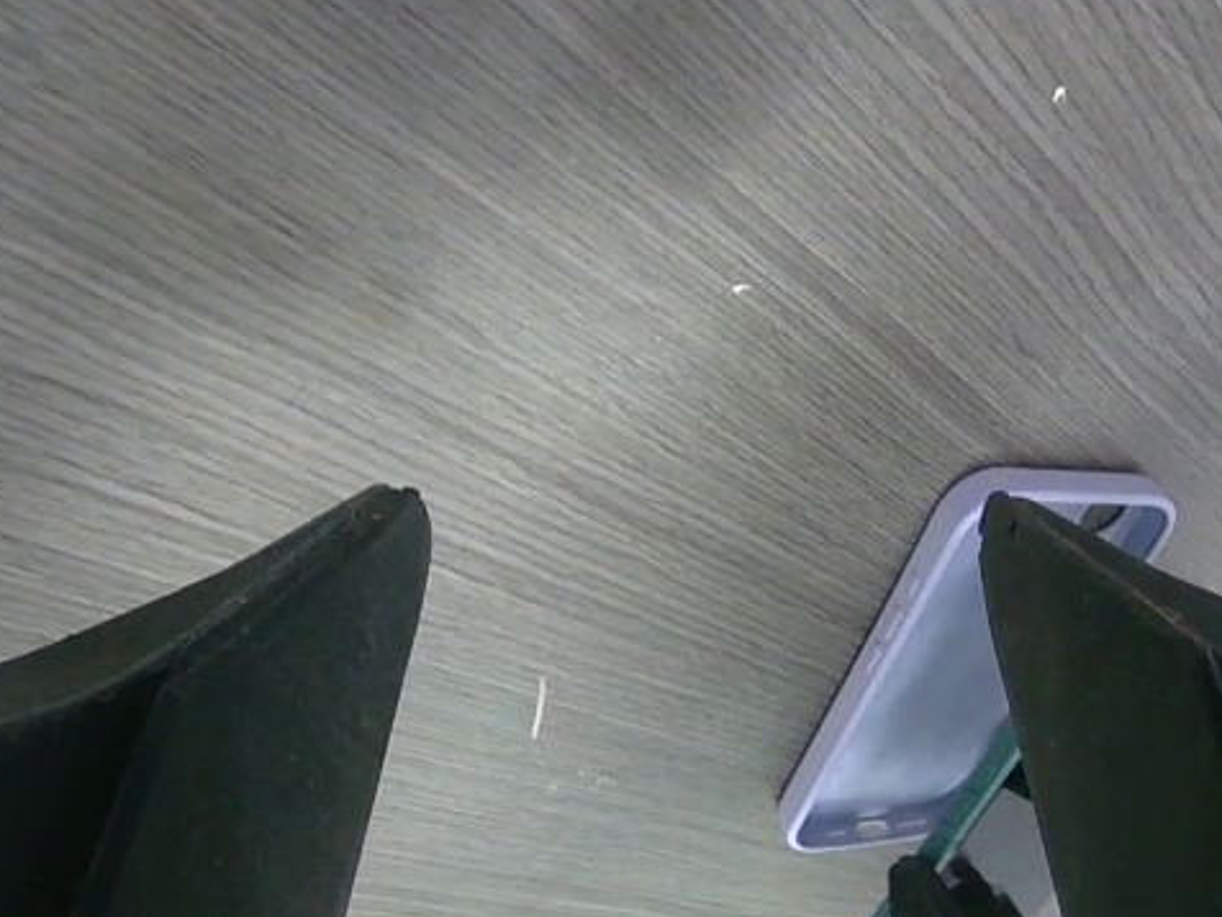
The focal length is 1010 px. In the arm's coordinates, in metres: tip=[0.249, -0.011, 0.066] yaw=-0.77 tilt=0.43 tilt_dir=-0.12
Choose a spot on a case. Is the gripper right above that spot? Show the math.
Case: at (966, 661)
Going straight down, the gripper lands at: (604, 319)
Error right in the picture ≈ 0.105 m
Error up in the picture ≈ -0.146 m
Picture right, in the arm's axes = (cos(yaw), sin(yaw)) = (cos(-0.77), sin(-0.77)) = (0.718, -0.696)
Picture up, in the arm's axes = (-sin(yaw), cos(yaw)) = (0.696, 0.718)
Move = error right × picture right + error up × picture up = 0.105 × (0.718, -0.696) + (-0.146) × (0.696, 0.718) = (-0.026, -0.178) m
Goal = tip + move = (0.249, -0.011) + (-0.026, -0.178) = (0.223, -0.189) m
Distance to move = √((-0.026)² + (-0.178)²) = 0.180 m
Lined up (within 0.02 m)? 0.180 ≥ 0.02, so no
